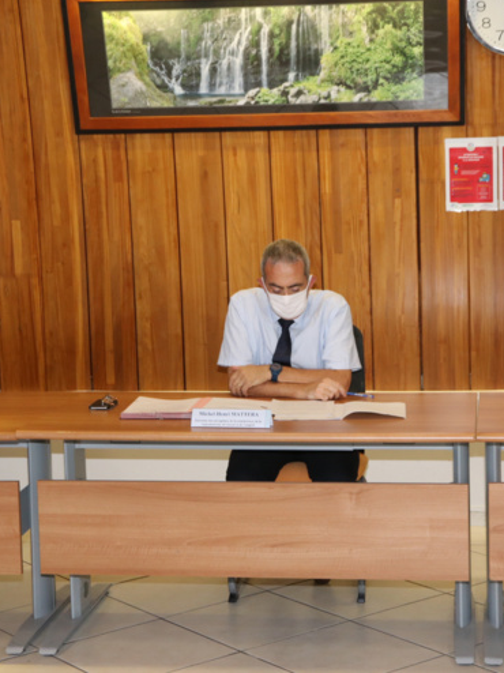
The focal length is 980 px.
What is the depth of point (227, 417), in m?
3.137
